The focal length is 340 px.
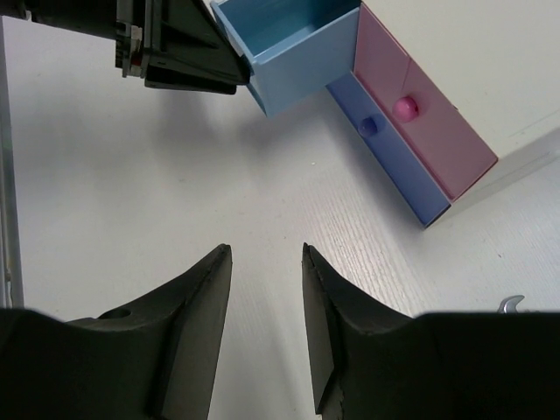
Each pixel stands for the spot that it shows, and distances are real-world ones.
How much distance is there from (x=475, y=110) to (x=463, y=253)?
0.175 meters

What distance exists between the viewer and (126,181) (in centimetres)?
40.3

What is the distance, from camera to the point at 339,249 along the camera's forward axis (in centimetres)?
34.9

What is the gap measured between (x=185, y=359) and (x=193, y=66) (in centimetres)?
23.3

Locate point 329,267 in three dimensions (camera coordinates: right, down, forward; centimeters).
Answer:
(1.6, 1.7, 11.4)

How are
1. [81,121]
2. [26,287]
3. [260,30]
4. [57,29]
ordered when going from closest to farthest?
[260,30] → [26,287] → [81,121] → [57,29]

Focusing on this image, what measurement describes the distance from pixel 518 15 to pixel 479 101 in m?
0.074

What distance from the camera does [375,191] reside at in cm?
36.5

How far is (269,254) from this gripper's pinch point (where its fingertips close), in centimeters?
20.8

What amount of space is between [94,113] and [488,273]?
494 mm

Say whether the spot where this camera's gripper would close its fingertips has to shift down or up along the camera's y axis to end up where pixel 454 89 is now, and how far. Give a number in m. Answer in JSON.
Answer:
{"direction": "up", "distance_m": 0.095}

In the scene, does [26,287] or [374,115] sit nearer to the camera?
[374,115]

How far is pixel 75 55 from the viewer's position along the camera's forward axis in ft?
1.568

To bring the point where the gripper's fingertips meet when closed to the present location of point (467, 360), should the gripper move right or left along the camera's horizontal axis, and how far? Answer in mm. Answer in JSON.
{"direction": "right", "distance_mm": 24}

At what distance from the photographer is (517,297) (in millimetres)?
315

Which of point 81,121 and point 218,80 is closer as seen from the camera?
point 218,80

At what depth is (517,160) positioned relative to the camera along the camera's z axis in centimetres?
23.1

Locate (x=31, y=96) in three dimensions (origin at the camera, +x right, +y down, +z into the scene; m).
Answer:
(-0.340, -0.162, 0.463)

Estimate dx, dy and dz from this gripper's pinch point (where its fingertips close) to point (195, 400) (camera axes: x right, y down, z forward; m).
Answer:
(-0.016, 0.032, -0.060)

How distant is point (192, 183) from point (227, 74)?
15.5 cm

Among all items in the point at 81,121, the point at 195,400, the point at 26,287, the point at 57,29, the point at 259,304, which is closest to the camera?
the point at 195,400

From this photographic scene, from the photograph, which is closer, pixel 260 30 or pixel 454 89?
pixel 454 89

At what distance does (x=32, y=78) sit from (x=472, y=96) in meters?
0.548

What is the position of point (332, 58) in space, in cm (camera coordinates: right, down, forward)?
(4.4, -13.2, 28.6)

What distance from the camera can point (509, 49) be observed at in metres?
0.217

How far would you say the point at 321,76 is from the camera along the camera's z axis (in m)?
0.300

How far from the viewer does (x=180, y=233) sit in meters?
0.375
